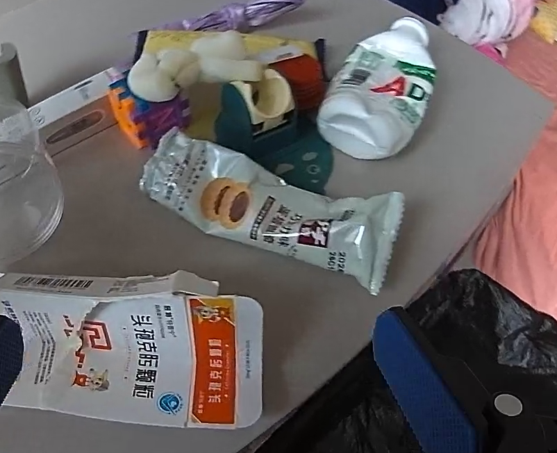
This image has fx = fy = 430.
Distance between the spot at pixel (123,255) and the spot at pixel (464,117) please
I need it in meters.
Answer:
0.261 meters
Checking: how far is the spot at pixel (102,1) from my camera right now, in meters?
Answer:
0.384 meters
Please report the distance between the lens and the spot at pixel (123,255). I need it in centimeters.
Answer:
22.2 centimeters
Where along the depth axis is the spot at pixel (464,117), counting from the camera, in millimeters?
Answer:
299 millimeters
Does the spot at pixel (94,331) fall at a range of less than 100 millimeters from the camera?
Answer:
no
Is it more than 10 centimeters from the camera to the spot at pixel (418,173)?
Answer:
yes
